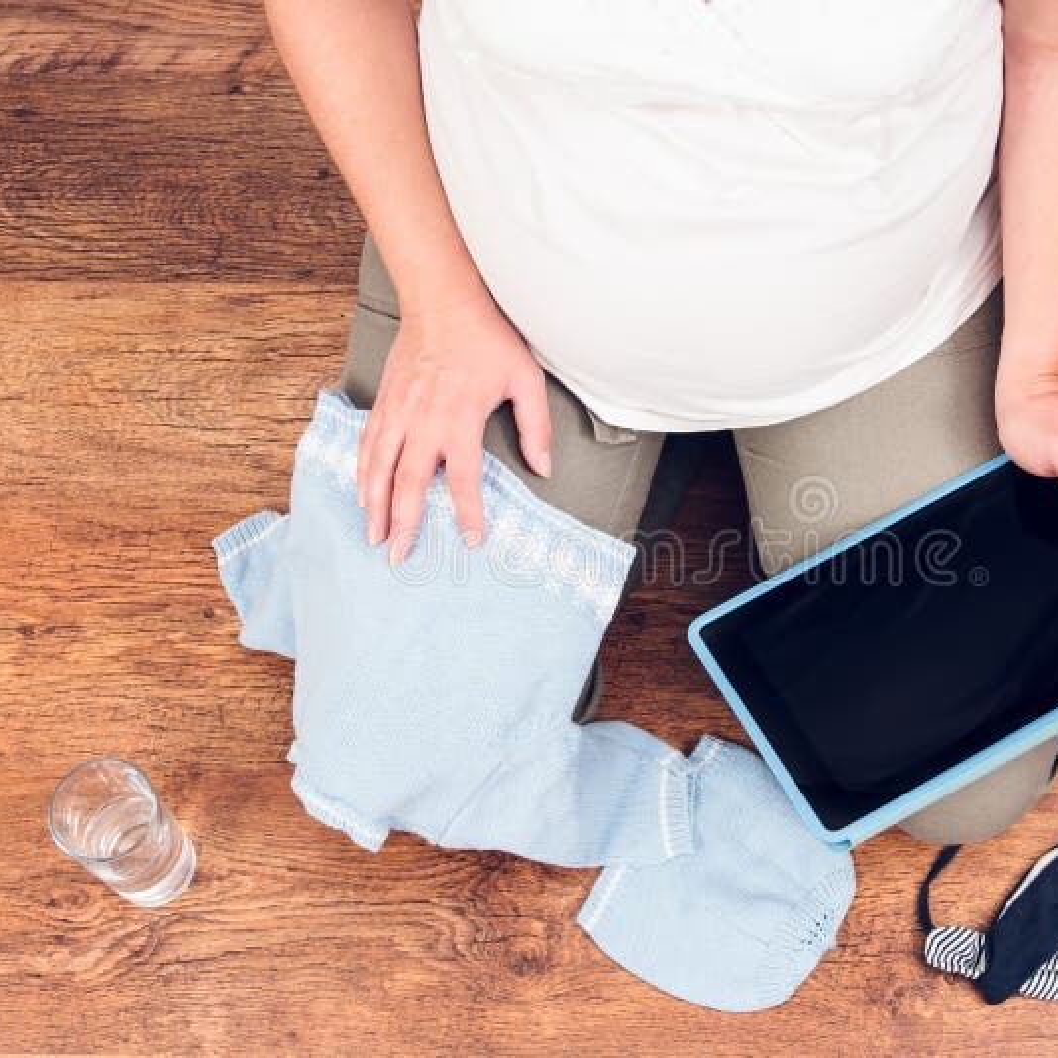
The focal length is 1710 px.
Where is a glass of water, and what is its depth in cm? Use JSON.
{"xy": [121, 831], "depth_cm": 114.7}
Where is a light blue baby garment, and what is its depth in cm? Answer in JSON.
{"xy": [452, 668], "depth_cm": 103.7}
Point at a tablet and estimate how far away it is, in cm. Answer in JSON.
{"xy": [944, 646], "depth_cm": 102.3}
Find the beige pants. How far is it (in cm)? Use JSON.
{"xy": [781, 484], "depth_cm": 109.4}
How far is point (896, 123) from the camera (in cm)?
88.8
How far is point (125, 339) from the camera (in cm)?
133.2
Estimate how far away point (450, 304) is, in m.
1.030
